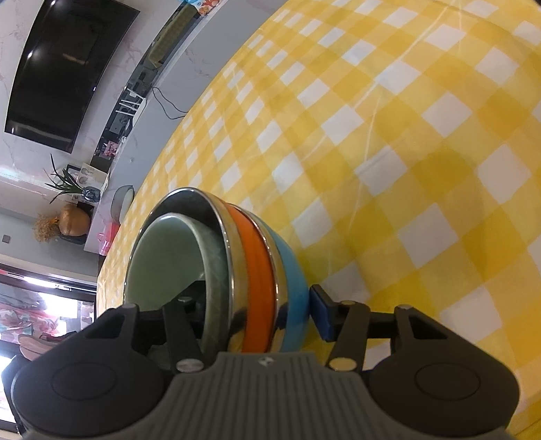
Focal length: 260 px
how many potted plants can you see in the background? just one
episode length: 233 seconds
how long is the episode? the episode is 233 seconds long.
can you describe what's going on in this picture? a black gripper is reaching in at the bottom, right by some colourful nested bowls tipped on their side. they're on a table with a checked cloth, and there's a room with a dark screen and a plant in the background.
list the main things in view nested bowls, checked tablecloth, black gripper, plant, dark screen
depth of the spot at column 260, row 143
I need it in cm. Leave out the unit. 26.5
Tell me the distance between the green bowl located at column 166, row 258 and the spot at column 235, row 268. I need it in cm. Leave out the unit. 8.6
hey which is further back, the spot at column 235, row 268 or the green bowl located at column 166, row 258 green bowl located at column 166, row 258
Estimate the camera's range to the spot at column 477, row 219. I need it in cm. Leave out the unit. 11.2
